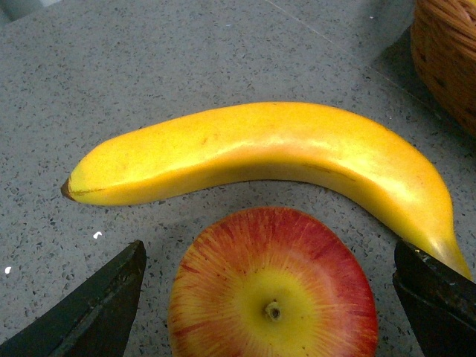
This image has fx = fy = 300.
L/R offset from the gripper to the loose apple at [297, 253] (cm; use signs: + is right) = 0.8
